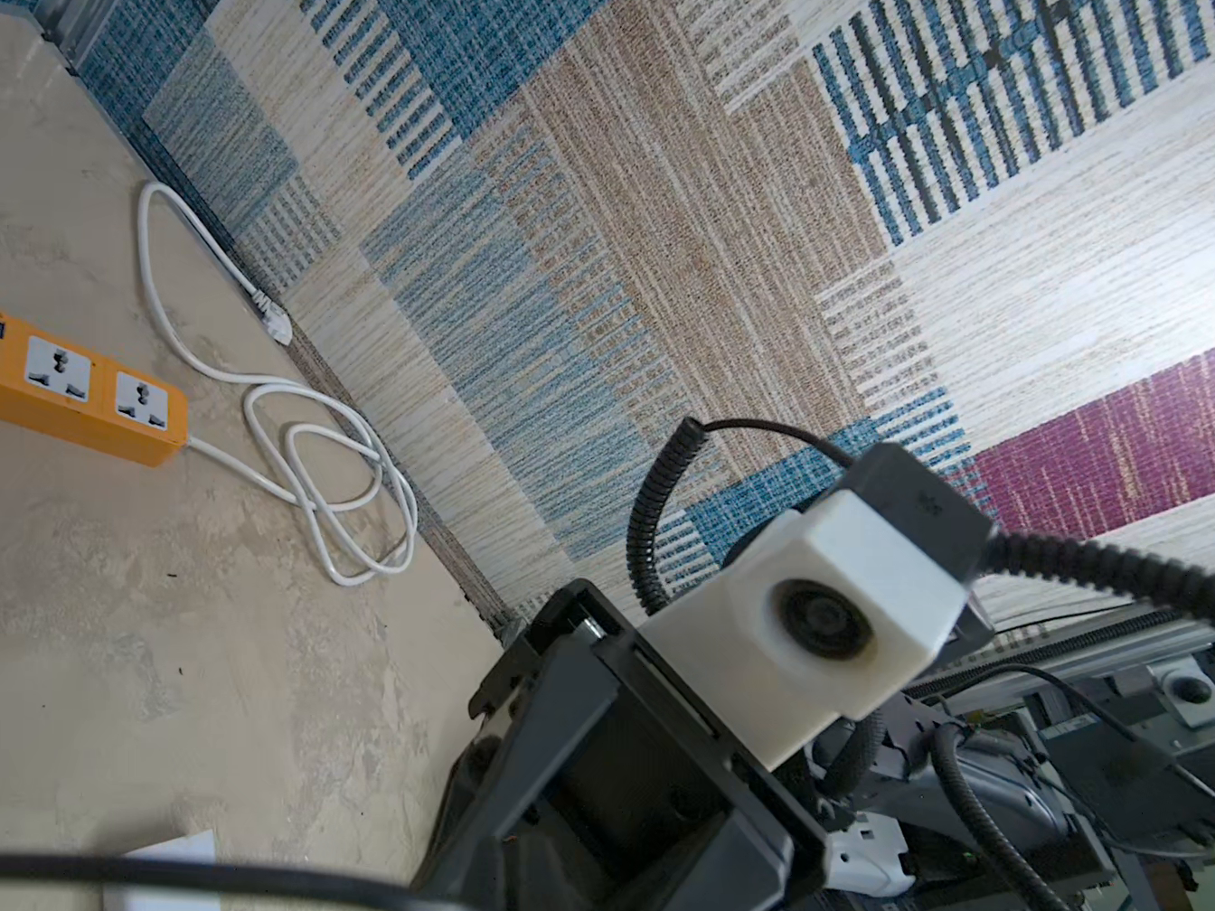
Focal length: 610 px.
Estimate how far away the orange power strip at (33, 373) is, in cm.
36.0
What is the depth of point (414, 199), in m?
0.583
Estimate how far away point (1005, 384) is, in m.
0.531
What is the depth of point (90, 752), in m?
0.333
